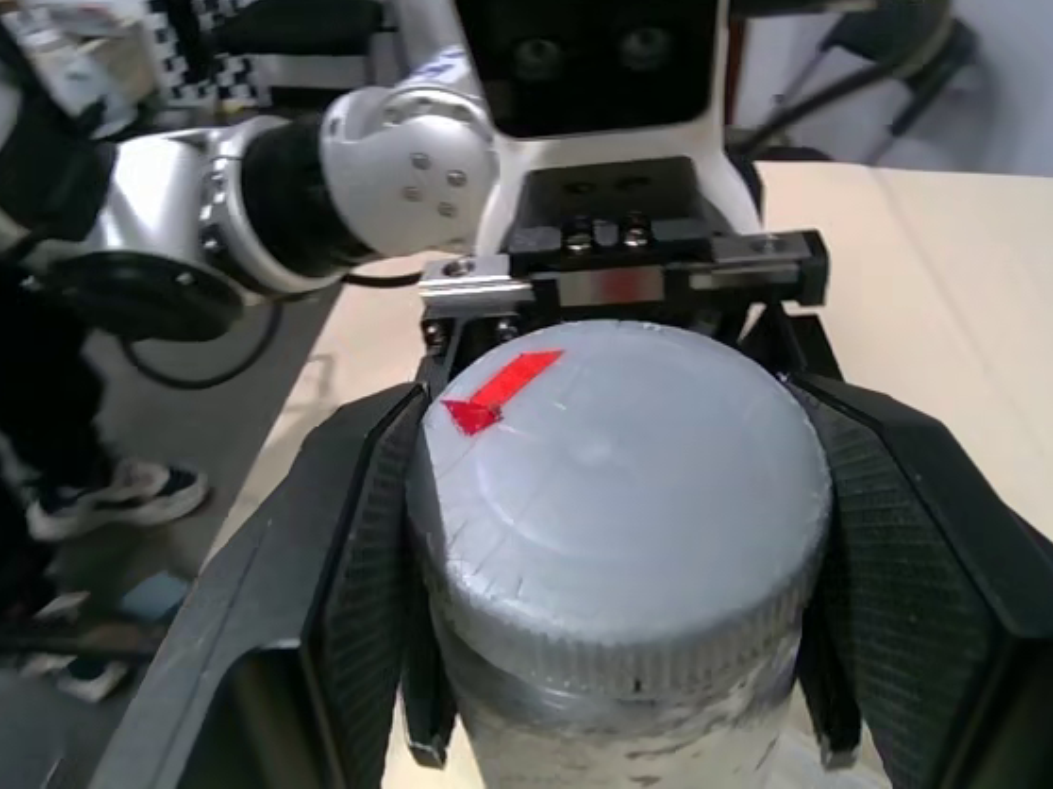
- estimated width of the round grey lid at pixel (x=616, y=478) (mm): 42
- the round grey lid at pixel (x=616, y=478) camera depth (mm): 77
